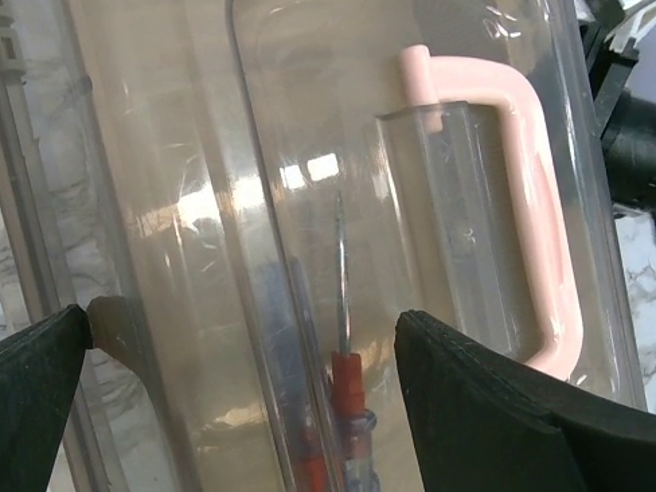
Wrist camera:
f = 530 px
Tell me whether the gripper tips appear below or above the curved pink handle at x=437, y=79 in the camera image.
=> Below
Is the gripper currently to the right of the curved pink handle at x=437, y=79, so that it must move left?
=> Nope
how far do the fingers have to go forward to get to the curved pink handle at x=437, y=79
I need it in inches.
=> Roughly 2.5 in
